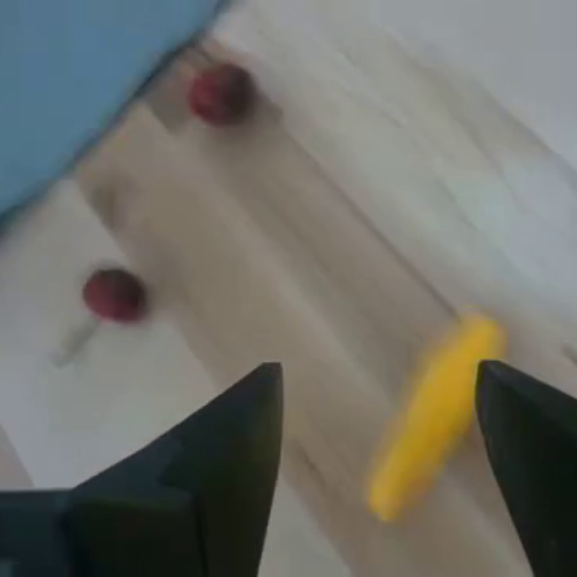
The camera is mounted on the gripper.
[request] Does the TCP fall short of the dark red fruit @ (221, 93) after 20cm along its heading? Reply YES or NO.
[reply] NO
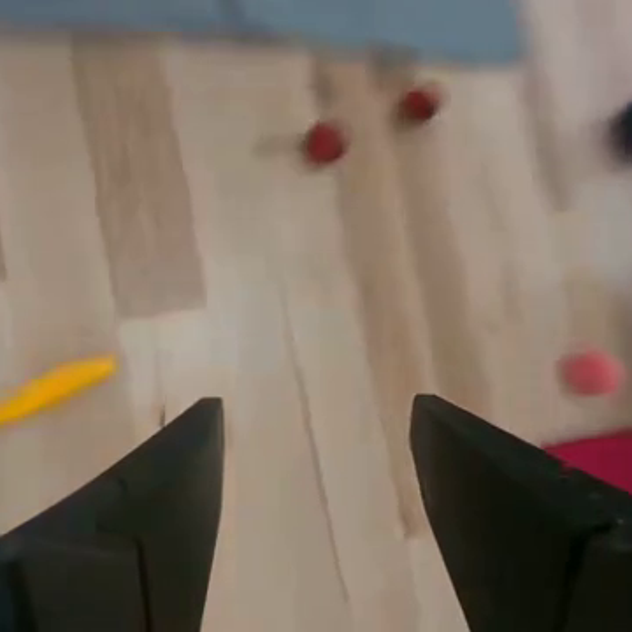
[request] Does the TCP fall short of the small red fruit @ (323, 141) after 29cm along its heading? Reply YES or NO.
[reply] NO
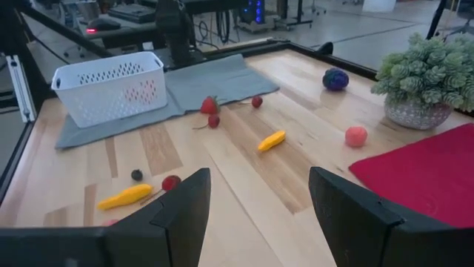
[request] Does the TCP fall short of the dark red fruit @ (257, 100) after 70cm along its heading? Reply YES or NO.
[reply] NO
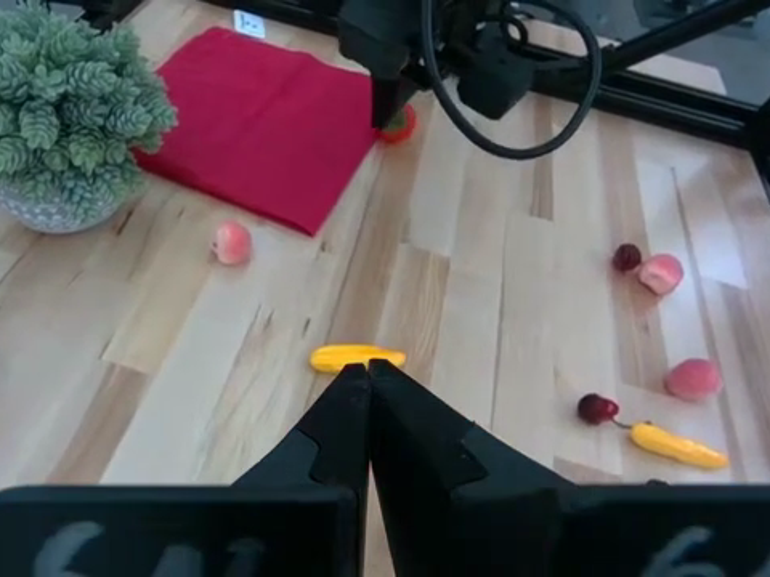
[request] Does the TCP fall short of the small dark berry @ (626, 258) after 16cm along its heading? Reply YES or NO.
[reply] YES
